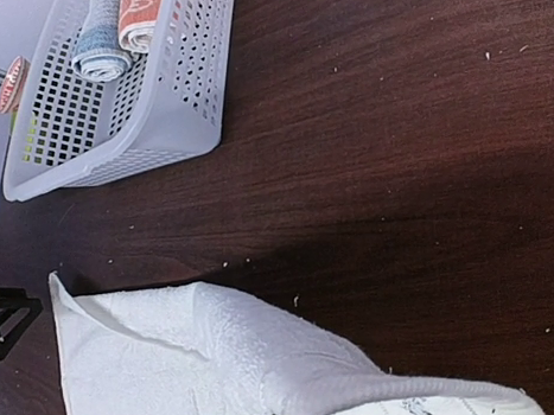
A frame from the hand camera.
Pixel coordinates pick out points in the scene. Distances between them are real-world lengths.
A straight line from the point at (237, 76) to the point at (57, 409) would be 44.2 cm long.
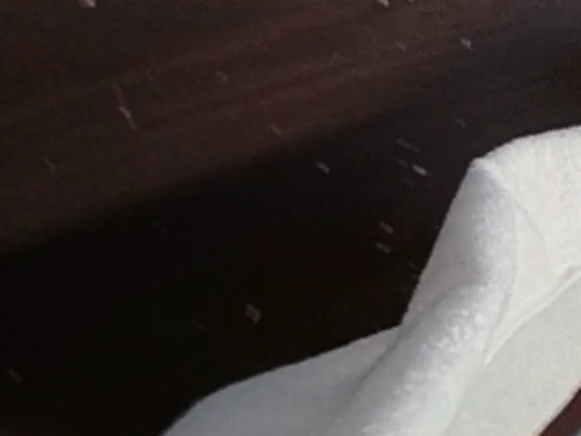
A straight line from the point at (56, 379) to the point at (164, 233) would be 6.3 cm long.
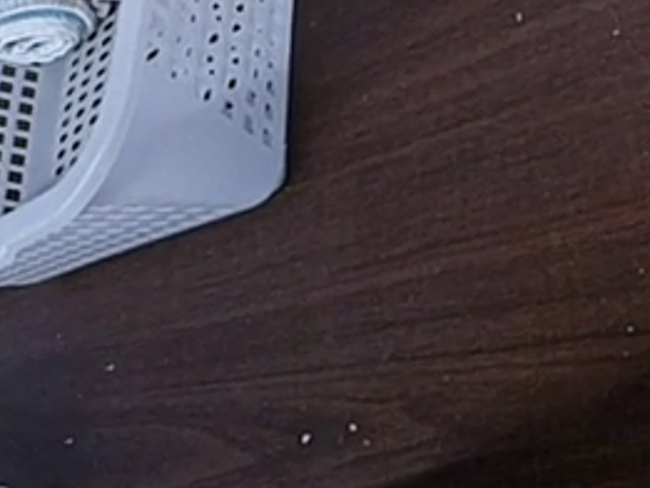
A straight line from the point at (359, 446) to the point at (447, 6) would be 15.8 cm long.
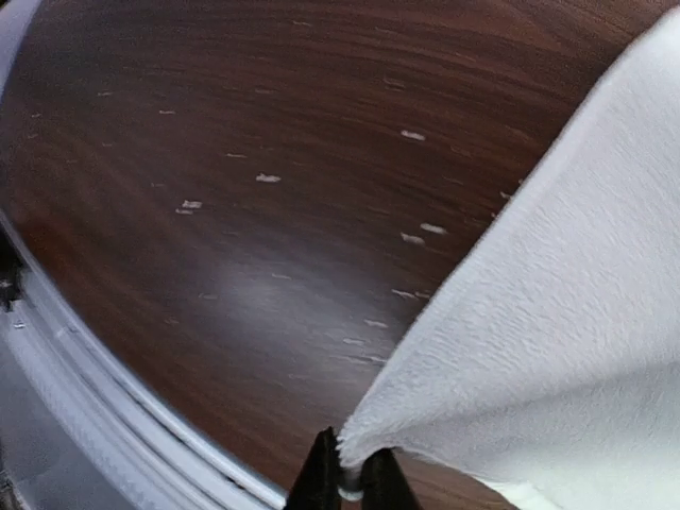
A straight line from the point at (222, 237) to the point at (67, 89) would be 24.5 cm long.
